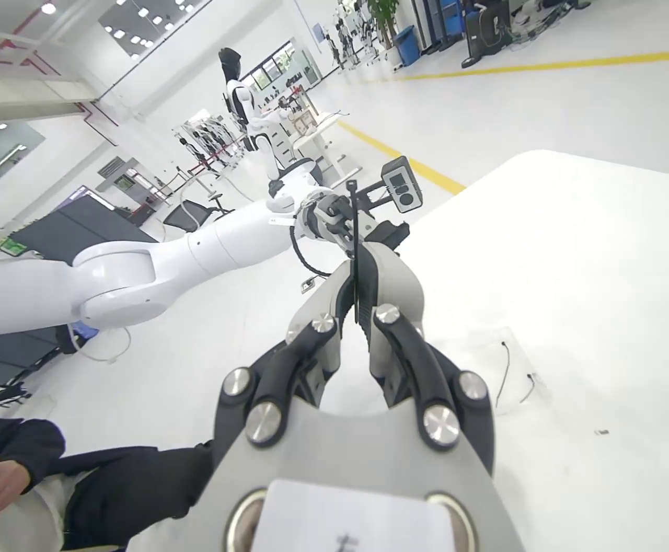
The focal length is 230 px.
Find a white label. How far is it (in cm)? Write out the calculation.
Location: (355, 517)
Opposite edges: (260, 515), (451, 515)
Span in the image = 451 − 260 = 191 px
Real span ≈ 3.6 cm
Depth = focal length × real span ÷ span in the image = 230 × 3.6 ÷ 191 = 4.3 cm
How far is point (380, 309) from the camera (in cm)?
8.7
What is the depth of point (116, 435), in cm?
175.8
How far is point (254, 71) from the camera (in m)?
5.178
